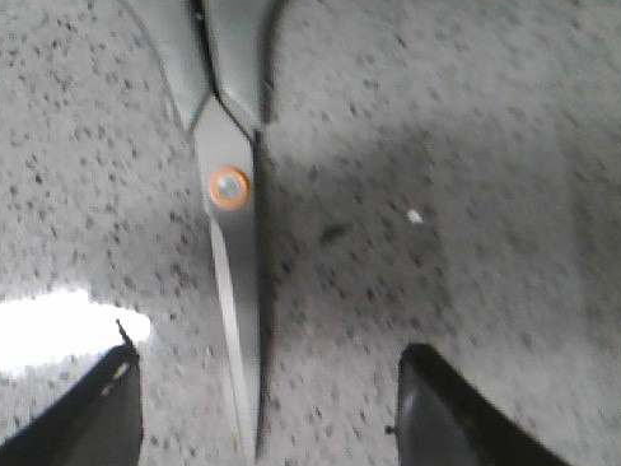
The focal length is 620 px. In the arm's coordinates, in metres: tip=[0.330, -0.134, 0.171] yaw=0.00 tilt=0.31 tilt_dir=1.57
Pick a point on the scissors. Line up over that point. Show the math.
Scissors: pixel (227, 119)
Where the gripper would land: (277, 322)
Offset right in the image ≈ -0.012 m
Offset up in the image ≈ 0.056 m
Image right, in the arm's axes = (cos(yaw), sin(yaw)) = (cos(0.00), sin(0.00)) = (1.000, 0.000)
Image up, in the arm's axes = (-sin(yaw), cos(yaw)) = (0.000, 1.000)
Move = offset right * image right + offset up * image up = -0.012 * (1.000, 0.000) + 0.056 * (0.000, 1.000) = (-0.012, 0.056) m
New position = tip + move = (0.330, -0.134) + (-0.012, 0.056) = (0.318, -0.078) m
Distance to move = sqrt((-0.012)^2 + 0.056^2) = 0.057 m
Lined up to begin with (within 0.02 m)? 0.057 >= 0.02, so no
